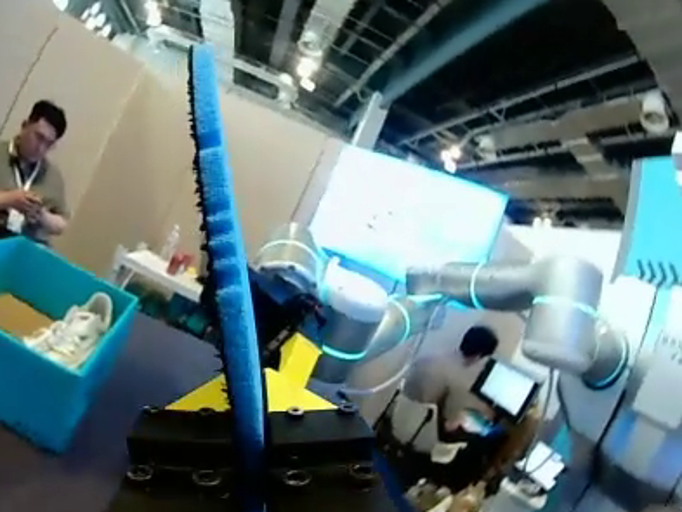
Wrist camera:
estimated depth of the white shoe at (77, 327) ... 0.47 m
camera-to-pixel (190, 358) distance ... 0.85 m
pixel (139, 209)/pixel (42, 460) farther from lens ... pixel (139, 209)
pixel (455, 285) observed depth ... 0.67 m
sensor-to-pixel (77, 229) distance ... 2.18 m
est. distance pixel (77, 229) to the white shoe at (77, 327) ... 2.29 m
